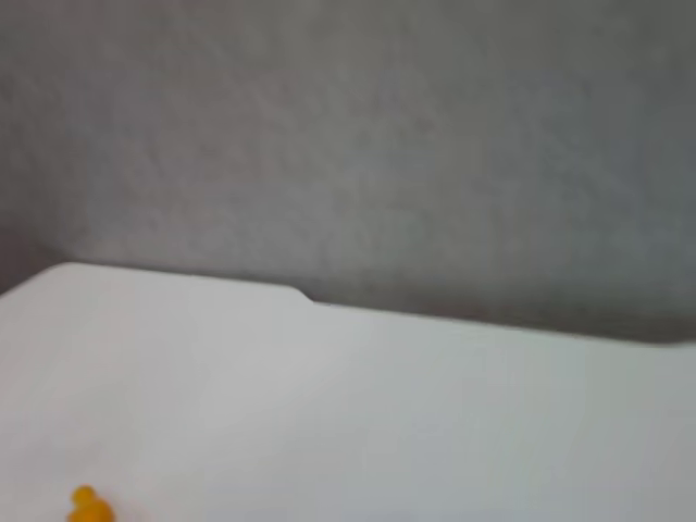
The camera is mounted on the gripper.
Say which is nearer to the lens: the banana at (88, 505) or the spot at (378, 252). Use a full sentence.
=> In this photo, of the banana at (88, 505) and the spot at (378, 252), the one closer to the camera is the banana at (88, 505).
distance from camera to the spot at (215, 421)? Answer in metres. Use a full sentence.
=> The camera is separated from the spot at (215, 421) by 0.528 metres.
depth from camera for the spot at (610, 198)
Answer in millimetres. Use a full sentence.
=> From where the picture was taken, the spot at (610, 198) is about 497 millimetres away.
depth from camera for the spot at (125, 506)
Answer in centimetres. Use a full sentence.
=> Along the camera's viewing axis, the spot at (125, 506) is 46.5 centimetres out.
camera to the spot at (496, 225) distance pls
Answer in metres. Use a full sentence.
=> The spot at (496, 225) lies at roughly 0.556 metres from the camera.
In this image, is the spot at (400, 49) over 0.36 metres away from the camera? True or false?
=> True
